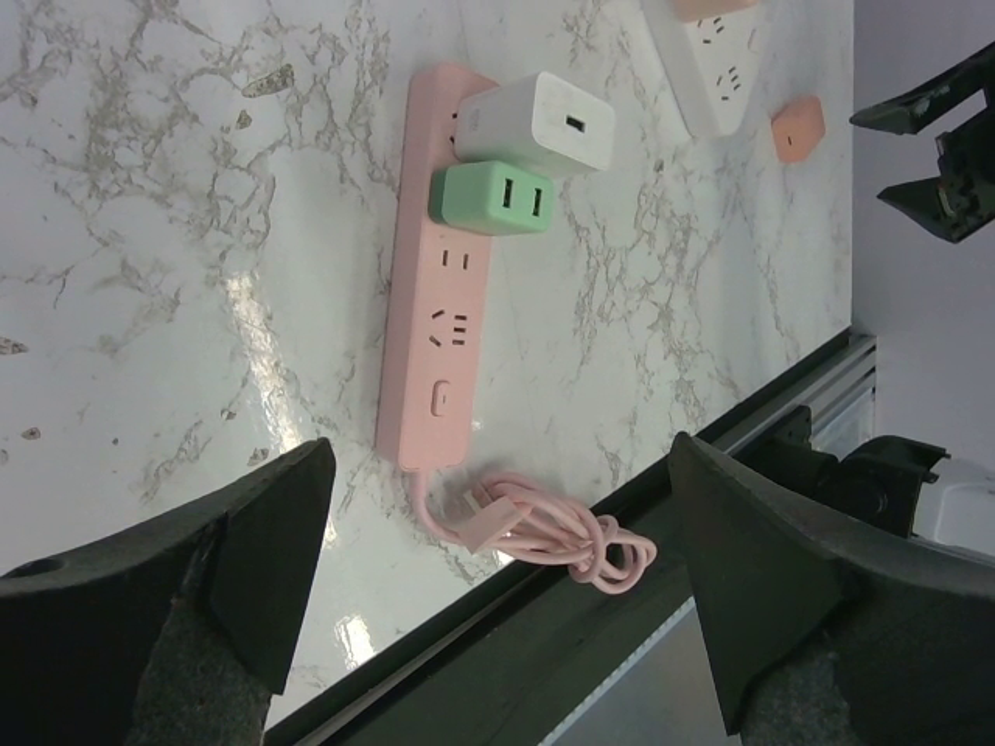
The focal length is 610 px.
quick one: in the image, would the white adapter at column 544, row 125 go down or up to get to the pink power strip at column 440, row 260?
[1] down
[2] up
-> 1
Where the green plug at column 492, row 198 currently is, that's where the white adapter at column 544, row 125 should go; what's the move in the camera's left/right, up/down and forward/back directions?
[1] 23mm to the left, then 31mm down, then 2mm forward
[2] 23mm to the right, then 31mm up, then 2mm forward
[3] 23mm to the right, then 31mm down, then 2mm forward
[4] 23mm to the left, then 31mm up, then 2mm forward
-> 1
